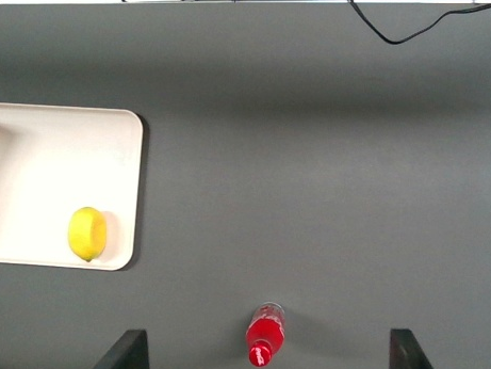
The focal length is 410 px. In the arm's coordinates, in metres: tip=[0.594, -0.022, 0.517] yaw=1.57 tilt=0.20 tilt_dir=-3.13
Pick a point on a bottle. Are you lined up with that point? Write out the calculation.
Bottle: pixel (265, 334)
Going straight down, the gripper lands at: (288, 249)
Gap right in the picture ≈ -0.030 m
Gap up in the picture ≈ -0.103 m
Picture right, in the arm's axes = (cos(yaw), sin(yaw)) = (cos(1.57), sin(1.57)) = (0.001, 1.000)
Picture up, in the arm's axes = (-sin(yaw), cos(yaw)) = (-1.000, 0.001)
Move = gap right * picture right + gap up * picture up = -0.030 * (0.001, 1.000) + (-0.103) * (-1.000, 0.001) = (0.103, -0.030) m
Goal = tip + move = (0.594, -0.022) + (0.103, -0.030) = (0.697, -0.052) m
Distance to move = sqrt(0.103^2 + (-0.030)^2) = 0.107 m
Lined up (within 0.02 m)? 0.107 >= 0.02, so no
